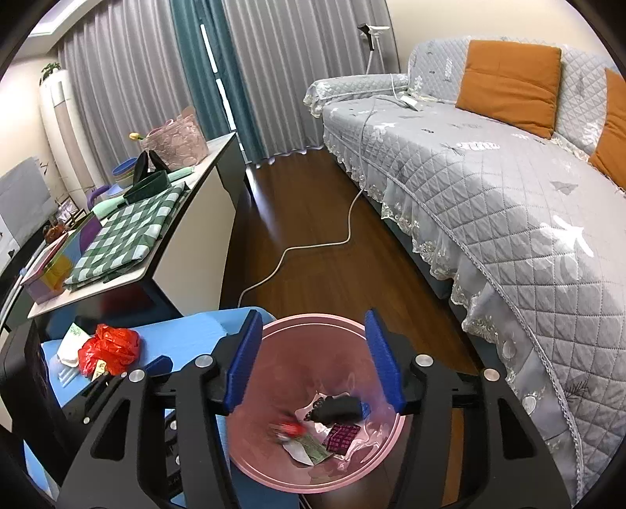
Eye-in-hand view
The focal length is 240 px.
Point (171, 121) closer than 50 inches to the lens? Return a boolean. true
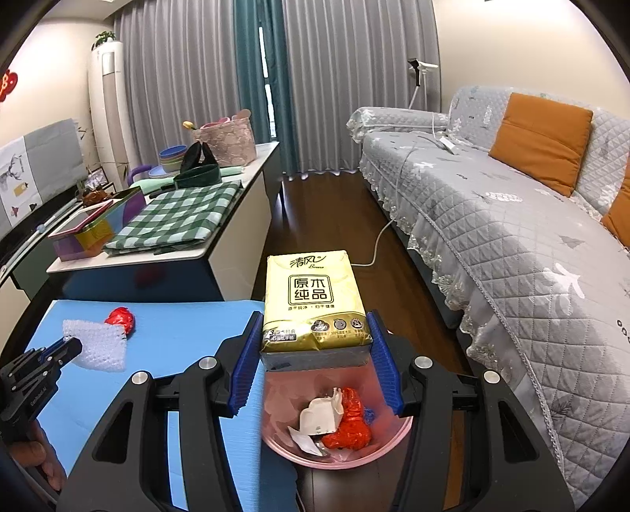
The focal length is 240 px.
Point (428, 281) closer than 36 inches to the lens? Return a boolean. true
